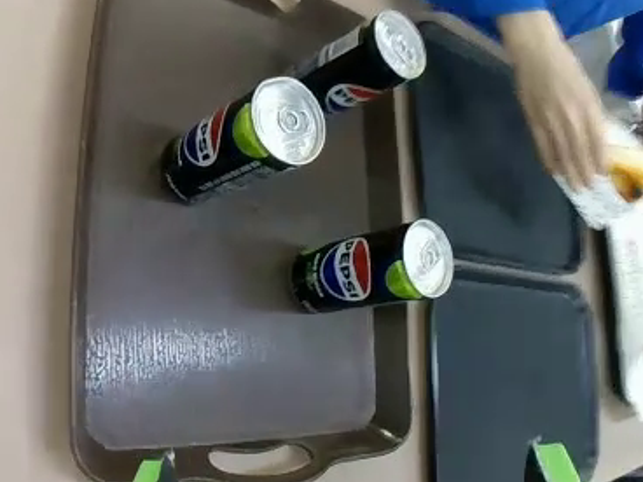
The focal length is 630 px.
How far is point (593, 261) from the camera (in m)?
0.85
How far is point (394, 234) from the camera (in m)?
0.40
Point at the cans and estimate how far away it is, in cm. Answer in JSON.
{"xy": [376, 268], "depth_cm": 40.9}
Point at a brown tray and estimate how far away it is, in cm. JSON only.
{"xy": [224, 364], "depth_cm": 43.1}
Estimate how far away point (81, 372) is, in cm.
35.2
